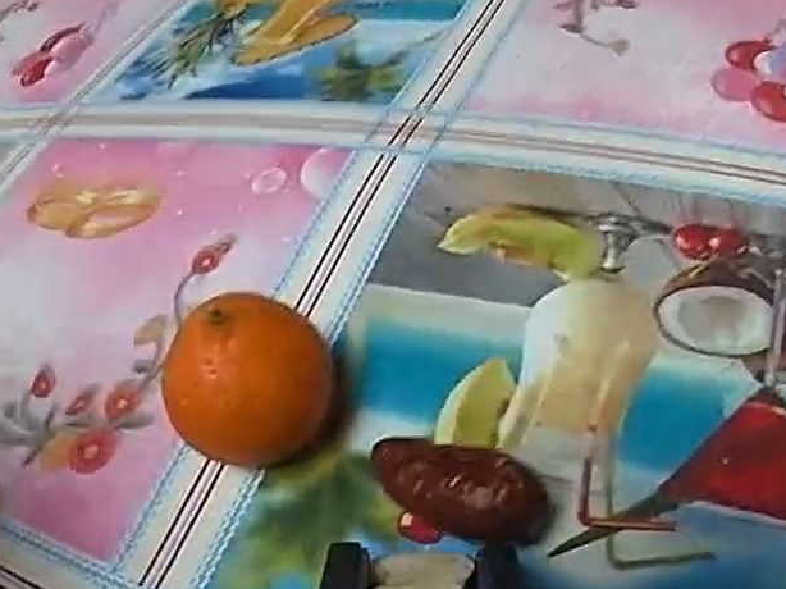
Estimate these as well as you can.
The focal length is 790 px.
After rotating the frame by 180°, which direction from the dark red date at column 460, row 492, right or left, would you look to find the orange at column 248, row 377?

right

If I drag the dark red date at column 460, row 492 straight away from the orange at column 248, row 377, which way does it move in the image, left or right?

right

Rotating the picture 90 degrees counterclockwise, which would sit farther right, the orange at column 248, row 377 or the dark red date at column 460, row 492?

the dark red date

